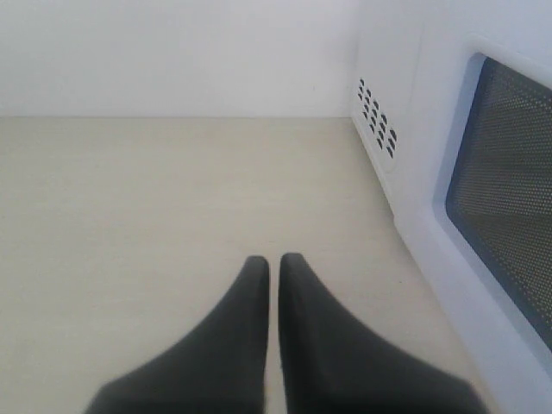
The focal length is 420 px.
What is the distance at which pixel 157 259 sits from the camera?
38.3 centimetres

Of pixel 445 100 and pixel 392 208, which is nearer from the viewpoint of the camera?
pixel 445 100

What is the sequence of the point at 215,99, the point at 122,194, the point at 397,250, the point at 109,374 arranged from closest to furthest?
the point at 109,374
the point at 397,250
the point at 122,194
the point at 215,99

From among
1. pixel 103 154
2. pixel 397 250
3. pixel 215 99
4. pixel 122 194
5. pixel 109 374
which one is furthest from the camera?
pixel 215 99

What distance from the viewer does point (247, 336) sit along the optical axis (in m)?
0.073

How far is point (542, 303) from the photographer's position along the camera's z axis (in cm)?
22.6

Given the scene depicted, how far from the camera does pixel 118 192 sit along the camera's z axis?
0.474 m

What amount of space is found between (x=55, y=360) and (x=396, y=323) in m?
0.245

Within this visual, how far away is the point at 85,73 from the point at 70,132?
90 millimetres

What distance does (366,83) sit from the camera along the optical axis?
540 millimetres

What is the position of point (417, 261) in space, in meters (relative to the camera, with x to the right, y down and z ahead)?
(0.125, 0.064, 0.371)

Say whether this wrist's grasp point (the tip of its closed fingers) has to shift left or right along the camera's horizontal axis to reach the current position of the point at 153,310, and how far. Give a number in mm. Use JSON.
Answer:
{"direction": "left", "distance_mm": 96}

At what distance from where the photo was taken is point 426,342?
0.311 metres

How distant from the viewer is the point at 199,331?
0.248 ft

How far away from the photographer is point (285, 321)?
0.100 metres

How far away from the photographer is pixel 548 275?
0.222 meters

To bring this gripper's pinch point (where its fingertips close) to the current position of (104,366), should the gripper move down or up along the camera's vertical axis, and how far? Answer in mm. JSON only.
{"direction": "down", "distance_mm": 89}

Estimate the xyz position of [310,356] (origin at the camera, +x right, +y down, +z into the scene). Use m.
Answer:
(0.006, 0.026, 0.066)

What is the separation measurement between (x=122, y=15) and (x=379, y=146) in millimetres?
387

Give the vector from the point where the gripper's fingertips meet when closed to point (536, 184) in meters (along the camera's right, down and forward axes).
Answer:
(0.139, -0.034, 0.111)

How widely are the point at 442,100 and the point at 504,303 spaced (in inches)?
5.99

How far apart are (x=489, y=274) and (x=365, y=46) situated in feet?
1.247

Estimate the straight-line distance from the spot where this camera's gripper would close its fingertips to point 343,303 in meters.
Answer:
0.237

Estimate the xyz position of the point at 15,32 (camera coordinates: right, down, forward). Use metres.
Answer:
(-0.354, -0.213, 0.587)

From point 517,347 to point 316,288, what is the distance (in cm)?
19.6

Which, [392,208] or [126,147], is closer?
[392,208]

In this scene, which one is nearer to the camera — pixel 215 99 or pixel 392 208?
pixel 392 208
